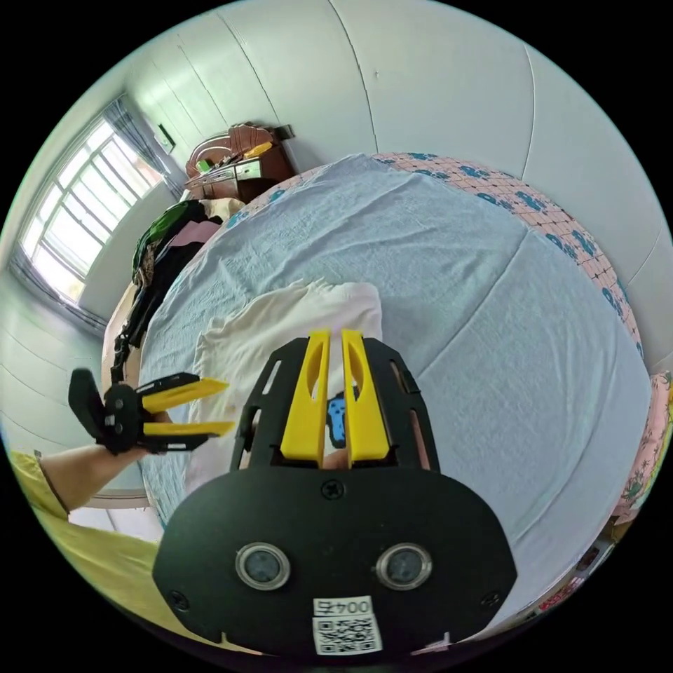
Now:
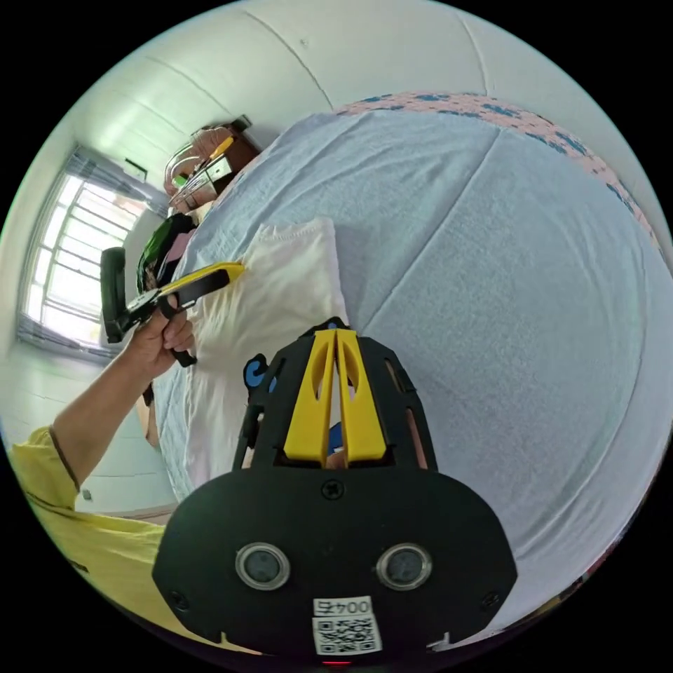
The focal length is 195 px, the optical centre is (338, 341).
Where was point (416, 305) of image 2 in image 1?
[437, 387]
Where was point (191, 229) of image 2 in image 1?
[204, 221]
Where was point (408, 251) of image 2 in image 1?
[438, 341]
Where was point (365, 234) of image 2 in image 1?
[406, 315]
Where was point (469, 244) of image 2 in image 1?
[482, 345]
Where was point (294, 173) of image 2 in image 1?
[341, 218]
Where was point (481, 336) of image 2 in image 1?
[476, 416]
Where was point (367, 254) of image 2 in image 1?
[406, 335]
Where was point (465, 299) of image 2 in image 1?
[471, 389]
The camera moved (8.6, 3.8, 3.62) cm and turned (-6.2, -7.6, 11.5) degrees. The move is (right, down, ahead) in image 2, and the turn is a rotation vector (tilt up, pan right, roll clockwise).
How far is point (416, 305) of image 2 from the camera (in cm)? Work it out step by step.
Same point in image 1: (437, 387)
Lens distortion: too large to triangulate
Depth ~ 16.8 cm
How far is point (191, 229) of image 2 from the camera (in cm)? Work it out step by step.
Same point in image 1: (204, 221)
Lens distortion: too large to triangulate
Depth ~ 106.3 cm
